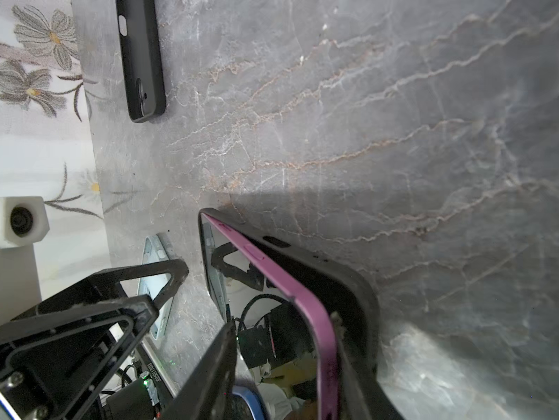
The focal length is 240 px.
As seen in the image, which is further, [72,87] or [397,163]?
[72,87]

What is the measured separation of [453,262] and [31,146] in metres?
0.695

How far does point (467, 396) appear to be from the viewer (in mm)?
91

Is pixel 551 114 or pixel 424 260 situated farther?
pixel 424 260

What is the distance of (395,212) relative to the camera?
0.096 m

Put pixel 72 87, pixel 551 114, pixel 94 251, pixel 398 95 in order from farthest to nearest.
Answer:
pixel 94 251
pixel 72 87
pixel 398 95
pixel 551 114

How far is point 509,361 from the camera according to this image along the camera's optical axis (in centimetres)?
8.0

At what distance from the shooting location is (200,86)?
0.587ft

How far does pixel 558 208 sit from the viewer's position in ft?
0.216

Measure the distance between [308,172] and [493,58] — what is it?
0.250ft

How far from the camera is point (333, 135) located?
0.359ft

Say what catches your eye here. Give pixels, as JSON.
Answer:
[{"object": "dark phone case", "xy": [345, 287]}]

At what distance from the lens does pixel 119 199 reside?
41.3cm

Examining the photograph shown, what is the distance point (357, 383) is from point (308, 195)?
0.078 meters

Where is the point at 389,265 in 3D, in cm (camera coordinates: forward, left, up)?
(10.2, -4.7, -2.2)

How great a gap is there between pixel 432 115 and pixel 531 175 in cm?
3.2

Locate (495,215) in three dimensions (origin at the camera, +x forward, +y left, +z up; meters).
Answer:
(0.075, -0.069, -0.001)

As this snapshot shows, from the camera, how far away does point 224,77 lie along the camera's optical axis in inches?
6.21
